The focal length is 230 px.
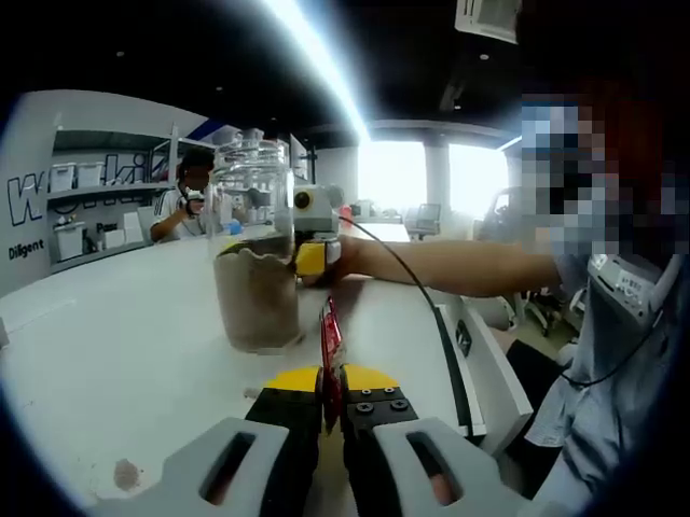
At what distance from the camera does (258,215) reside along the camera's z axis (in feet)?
0.518

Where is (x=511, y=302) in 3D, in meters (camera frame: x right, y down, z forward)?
(0.628, 0.153, 0.648)

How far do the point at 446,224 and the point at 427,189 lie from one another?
0.875 metres

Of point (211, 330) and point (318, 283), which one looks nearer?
point (211, 330)

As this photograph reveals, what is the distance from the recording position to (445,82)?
2.281m

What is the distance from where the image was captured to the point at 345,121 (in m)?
3.982

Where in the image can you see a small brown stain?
[126,474]

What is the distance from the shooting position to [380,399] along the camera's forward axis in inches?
2.95

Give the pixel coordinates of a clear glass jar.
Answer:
(254, 248)

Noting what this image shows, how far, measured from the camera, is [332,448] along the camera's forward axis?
8.7 cm

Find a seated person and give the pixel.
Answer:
[185, 205]

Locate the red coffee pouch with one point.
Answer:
(330, 350)

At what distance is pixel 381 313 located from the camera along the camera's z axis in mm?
246

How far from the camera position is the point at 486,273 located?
28.3cm

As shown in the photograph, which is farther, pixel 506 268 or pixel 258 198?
pixel 506 268

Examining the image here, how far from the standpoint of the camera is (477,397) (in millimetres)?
185

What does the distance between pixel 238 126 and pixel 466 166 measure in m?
4.577

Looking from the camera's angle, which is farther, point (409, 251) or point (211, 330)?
point (409, 251)

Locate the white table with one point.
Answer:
[119, 345]

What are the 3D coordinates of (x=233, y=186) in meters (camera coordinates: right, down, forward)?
(-0.077, -0.053, 0.147)

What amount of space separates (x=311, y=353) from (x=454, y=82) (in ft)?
12.088

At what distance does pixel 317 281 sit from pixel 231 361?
0.196m
